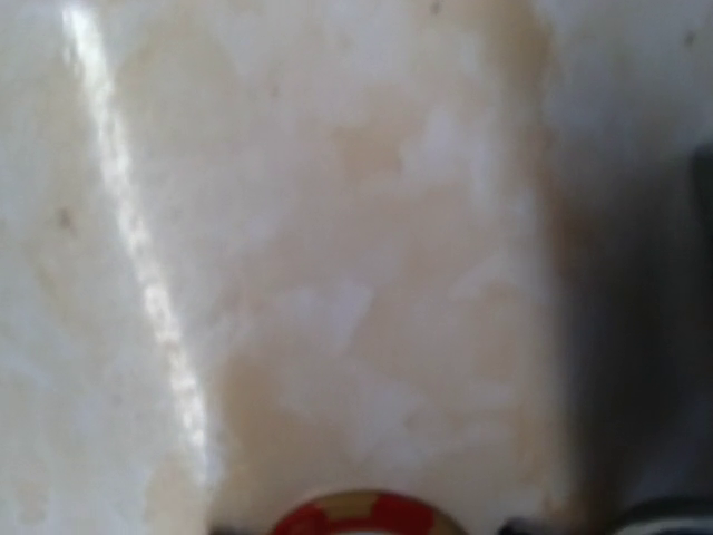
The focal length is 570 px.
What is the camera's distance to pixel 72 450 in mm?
94

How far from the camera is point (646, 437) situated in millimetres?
91

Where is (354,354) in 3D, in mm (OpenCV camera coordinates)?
(1, 14, 90)

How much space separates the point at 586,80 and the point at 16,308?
0.102 m

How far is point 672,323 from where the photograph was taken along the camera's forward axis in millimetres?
88

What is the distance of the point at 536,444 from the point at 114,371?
0.238ft

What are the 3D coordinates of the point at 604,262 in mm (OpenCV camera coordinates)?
(41, -1, 87)

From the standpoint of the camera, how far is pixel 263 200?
0.087 meters

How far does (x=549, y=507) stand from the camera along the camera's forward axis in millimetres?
93

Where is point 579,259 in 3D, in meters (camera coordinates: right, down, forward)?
(0.036, -0.001, 0.087)

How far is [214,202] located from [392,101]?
0.103ft

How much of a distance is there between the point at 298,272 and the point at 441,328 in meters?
0.024

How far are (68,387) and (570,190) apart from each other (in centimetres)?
9.0

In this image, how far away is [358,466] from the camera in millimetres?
92

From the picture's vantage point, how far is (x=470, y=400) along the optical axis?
0.296 feet

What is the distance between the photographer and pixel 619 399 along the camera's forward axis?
90 millimetres

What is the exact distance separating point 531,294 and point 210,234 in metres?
0.052

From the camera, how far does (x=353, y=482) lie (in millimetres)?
93
